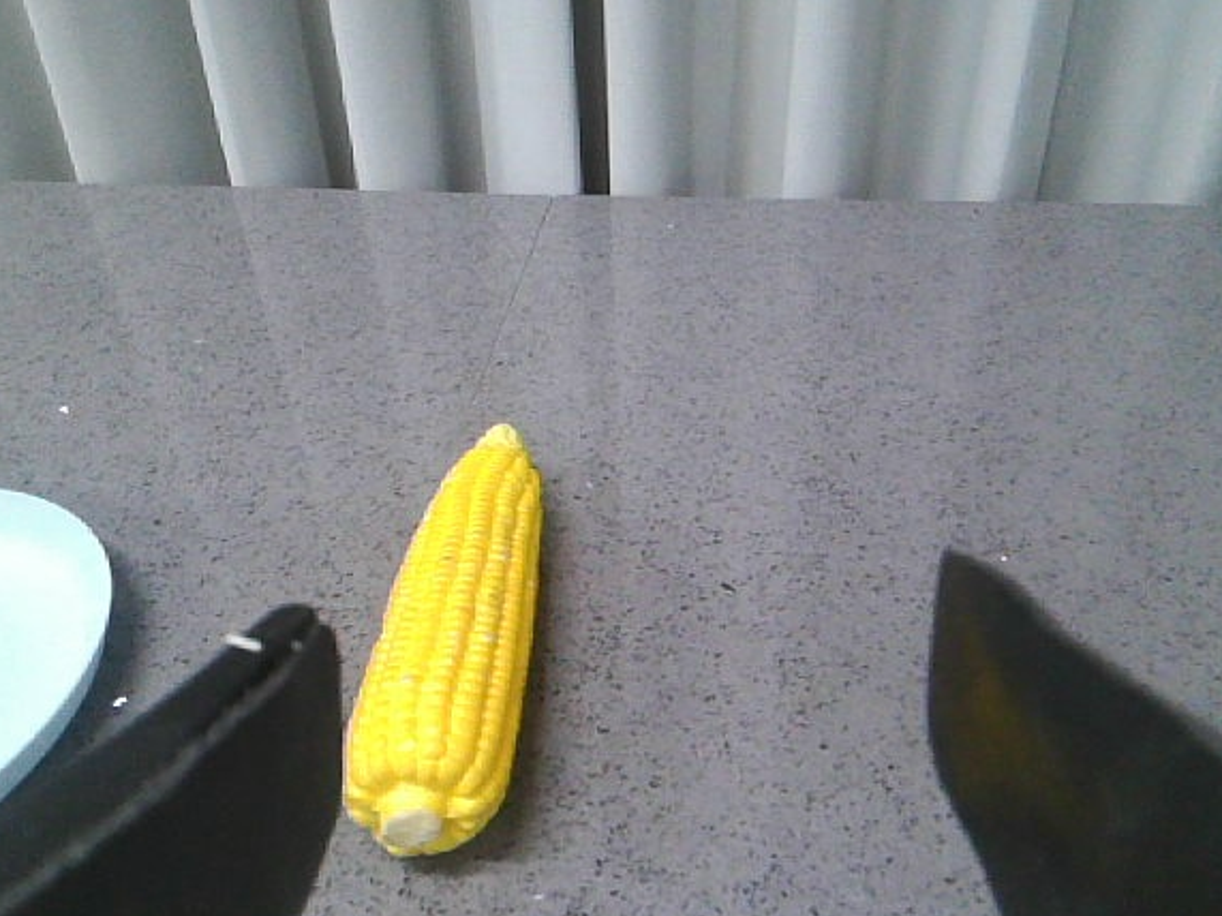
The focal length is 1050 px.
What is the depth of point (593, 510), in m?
0.434
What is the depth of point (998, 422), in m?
0.477
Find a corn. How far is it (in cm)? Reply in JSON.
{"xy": [439, 703], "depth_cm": 29.1}
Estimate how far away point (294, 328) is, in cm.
56.3
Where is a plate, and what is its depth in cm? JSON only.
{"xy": [24, 568], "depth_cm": 40.0}
